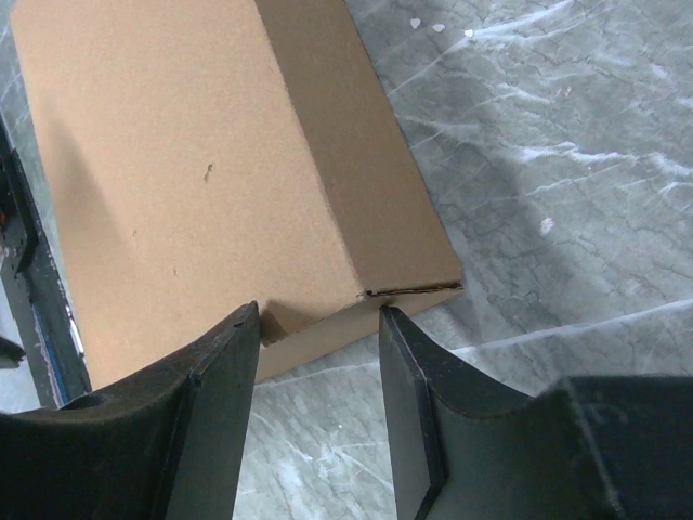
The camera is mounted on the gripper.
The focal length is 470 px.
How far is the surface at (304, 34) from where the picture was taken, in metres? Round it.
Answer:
The surface at (304, 34) appears at a camera distance of 0.16 metres.
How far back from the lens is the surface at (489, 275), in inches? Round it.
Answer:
The z-distance from the camera to the surface at (489, 275) is 7 inches.
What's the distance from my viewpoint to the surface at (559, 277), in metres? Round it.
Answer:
Along the camera's viewing axis, the surface at (559, 277) is 0.15 metres out.
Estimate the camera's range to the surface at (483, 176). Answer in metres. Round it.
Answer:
The surface at (483, 176) is at a depth of 0.17 metres.
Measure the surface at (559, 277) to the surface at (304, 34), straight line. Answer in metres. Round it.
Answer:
The distance from the surface at (559, 277) to the surface at (304, 34) is 0.12 metres.
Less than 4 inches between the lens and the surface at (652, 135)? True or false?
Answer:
false
